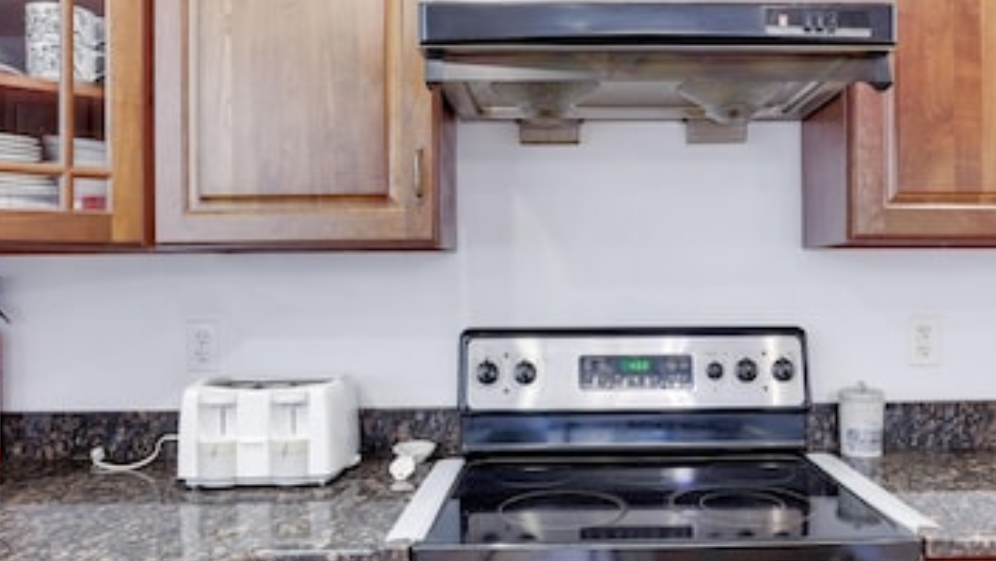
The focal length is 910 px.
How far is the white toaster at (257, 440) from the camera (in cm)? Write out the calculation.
Edges: (175, 435), (359, 435)
Physical span ≈ 33.6 cm
Span in pixels = 359 - 175 = 184 px
Depth = focal length × physical span / span in pixels = 910 × 33.6 / 184 = 166.2 cm
